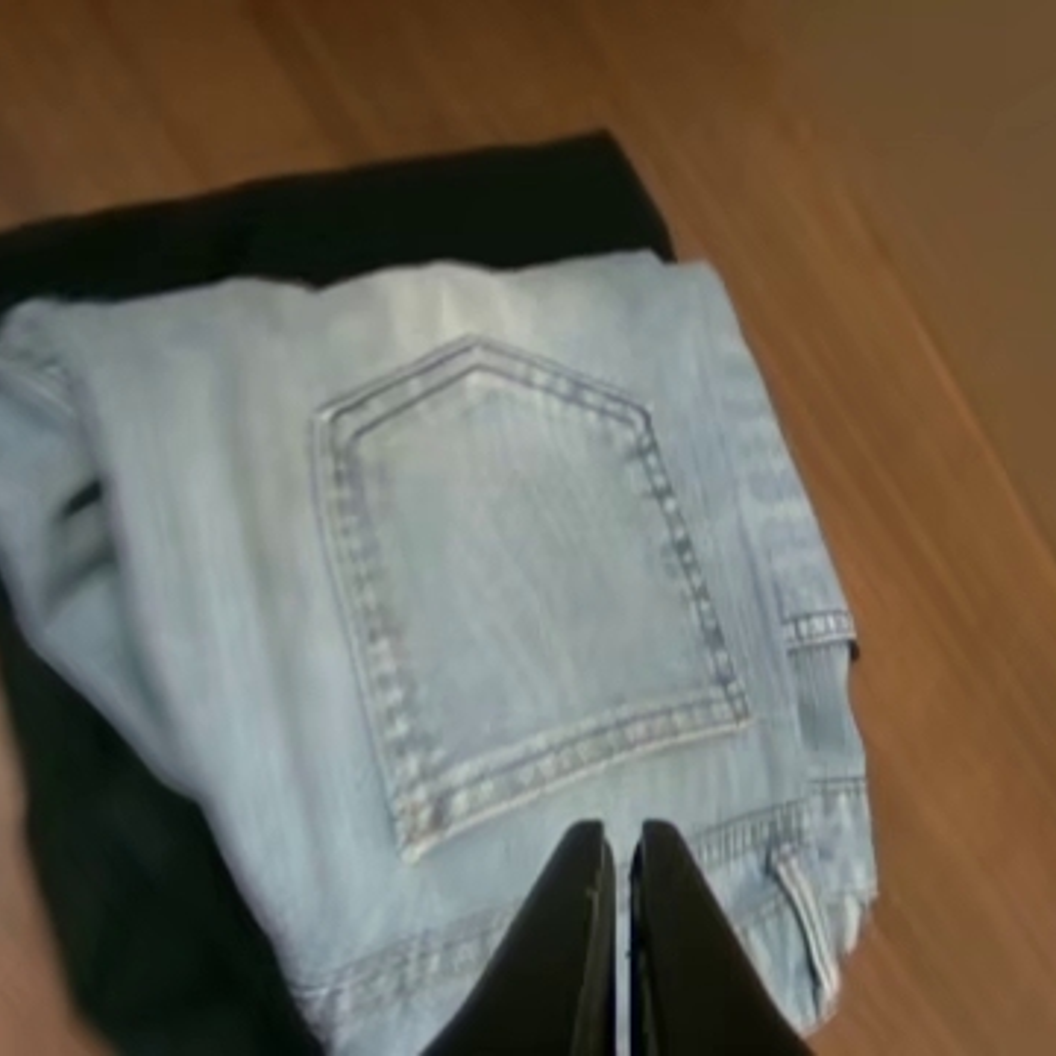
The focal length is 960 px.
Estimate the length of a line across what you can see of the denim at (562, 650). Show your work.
Physical size: about 23.7 cm
Endpoints: (81, 687), (850, 629)
Size in the image = sqrt((850 - 81)^2 + (687 - 629)^2) = 771 px
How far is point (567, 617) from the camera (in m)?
0.278
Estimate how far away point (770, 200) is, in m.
0.487
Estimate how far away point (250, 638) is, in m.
0.215
